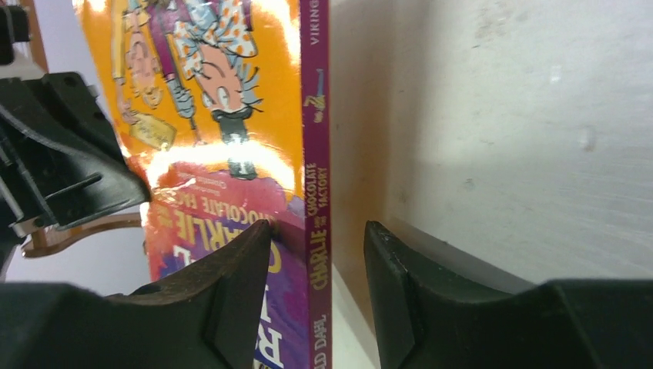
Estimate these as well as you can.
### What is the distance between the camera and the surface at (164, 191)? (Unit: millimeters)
185

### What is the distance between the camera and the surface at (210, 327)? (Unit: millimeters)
68

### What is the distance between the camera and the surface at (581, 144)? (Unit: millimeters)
69

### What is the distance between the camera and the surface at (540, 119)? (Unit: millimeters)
78

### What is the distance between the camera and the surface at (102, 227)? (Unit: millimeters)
450

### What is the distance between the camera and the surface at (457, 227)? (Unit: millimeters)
112

